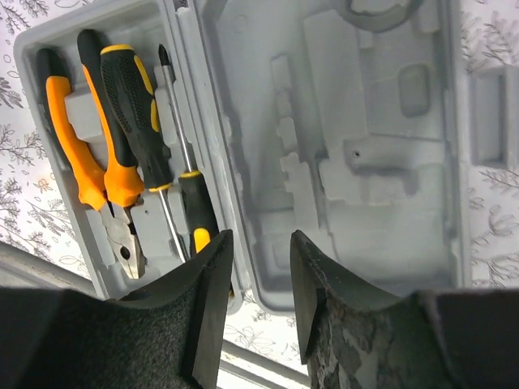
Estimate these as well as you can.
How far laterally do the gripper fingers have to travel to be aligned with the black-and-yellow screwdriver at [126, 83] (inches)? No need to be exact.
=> 3 in left
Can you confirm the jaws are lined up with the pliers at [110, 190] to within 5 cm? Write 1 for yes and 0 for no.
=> 0
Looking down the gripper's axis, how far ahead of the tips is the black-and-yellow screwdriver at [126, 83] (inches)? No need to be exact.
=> Roughly 3 in
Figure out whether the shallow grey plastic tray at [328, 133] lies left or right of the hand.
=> Right
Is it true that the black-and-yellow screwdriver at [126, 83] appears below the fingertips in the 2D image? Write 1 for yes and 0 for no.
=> 0
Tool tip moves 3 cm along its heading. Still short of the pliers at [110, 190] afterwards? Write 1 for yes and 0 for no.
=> 1
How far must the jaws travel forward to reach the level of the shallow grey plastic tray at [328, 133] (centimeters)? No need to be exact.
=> Roughly 6 cm
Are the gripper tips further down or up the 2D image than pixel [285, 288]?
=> Up
